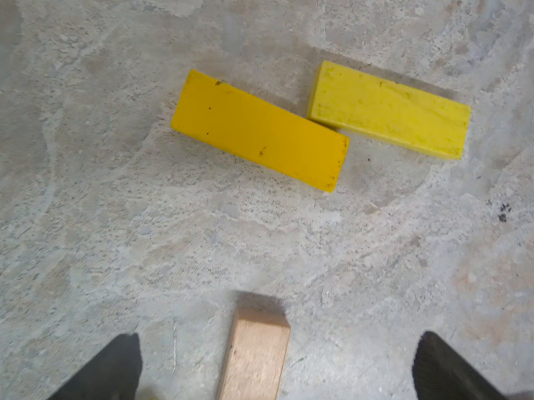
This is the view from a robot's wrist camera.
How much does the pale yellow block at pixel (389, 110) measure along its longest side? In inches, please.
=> 3.4 inches
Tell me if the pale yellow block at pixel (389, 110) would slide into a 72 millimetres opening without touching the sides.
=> yes
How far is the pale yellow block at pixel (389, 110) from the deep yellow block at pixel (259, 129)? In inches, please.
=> 2.7 inches
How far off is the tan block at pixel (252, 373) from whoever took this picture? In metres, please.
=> 0.164 metres
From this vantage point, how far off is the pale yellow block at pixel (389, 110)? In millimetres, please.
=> 171 millimetres
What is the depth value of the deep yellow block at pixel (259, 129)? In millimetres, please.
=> 163 millimetres
